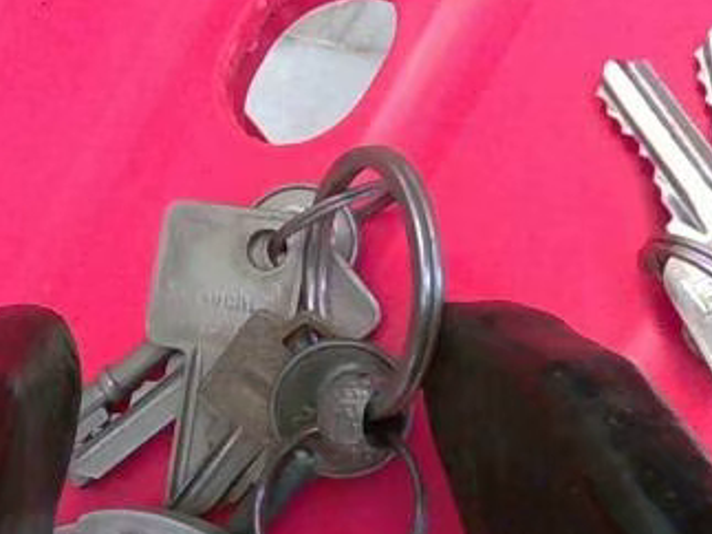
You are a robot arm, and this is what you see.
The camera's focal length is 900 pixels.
Estimate how far point <122, 287> lies from point <82, 124> in the physical scene. I need it in cm. A rough figure will do. Just the number. 3
Estimate how far point <309, 378> lies from point <252, 349> in the physical scene. I need it in cm. A rough figure will do. Just the number. 1
Estimate how far point <543, 45> lies from point <616, 471> in the physical scene. I need it in cm. A rough figure will do. Just the number. 7
Work out how far point <122, 287> is from the camera's viewpoint. I need it in cm. A rough figure will do. Just the number. 14
